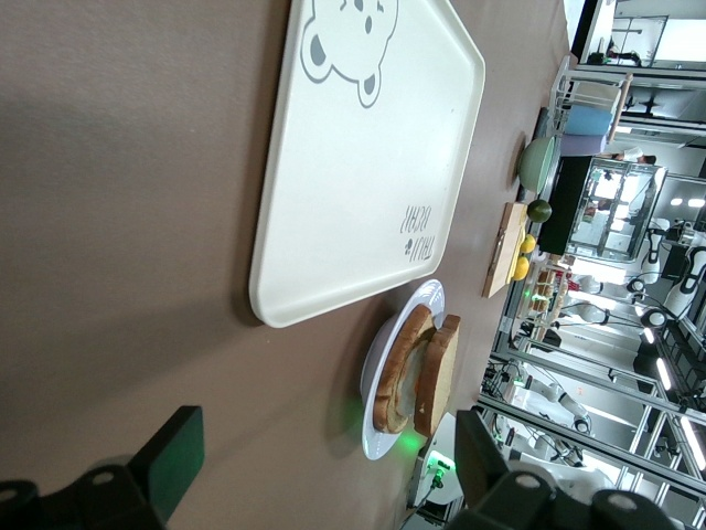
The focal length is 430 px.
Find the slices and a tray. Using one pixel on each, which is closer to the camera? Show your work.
Slices: pixel (437, 377), depth: about 43.3 cm
Tray: pixel (364, 166), depth: about 34.1 cm
Compare the depths: 34.1 < 43.3
Closer to the camera: tray
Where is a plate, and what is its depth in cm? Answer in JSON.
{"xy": [377, 443], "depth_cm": 48.1}
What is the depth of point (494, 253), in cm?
103.0
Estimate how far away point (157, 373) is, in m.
0.215
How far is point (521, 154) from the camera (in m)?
0.993
